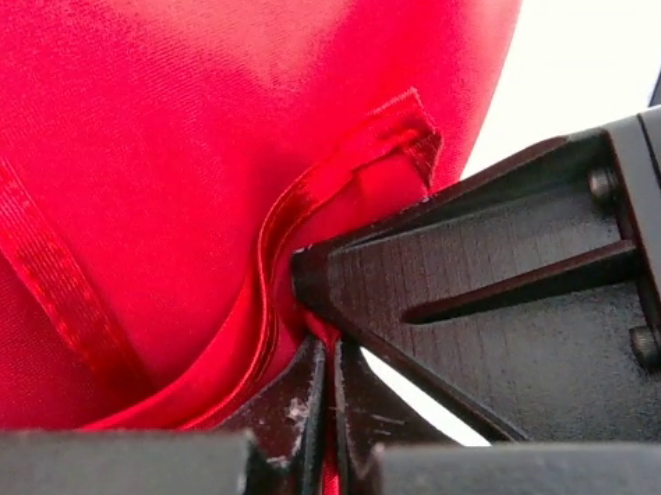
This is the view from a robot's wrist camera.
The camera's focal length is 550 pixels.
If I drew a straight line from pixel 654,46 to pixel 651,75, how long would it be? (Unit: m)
It comes to 0.016 meters.

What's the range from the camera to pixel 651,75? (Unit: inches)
Looks like 11.9 inches.

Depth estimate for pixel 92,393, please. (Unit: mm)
Approximately 108 millimeters.

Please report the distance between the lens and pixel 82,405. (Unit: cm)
That's 10.7 centimeters.

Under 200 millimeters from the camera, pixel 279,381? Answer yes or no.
yes

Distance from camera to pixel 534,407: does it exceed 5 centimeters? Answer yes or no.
yes

